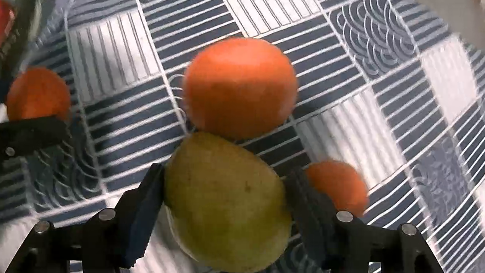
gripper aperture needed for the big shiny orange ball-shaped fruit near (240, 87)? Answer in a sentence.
That'd be about 5.9 centimetres.
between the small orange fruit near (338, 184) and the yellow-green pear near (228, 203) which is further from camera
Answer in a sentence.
It would be the small orange fruit.
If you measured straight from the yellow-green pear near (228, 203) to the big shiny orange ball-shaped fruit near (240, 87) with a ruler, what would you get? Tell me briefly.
Around 5.1 centimetres.
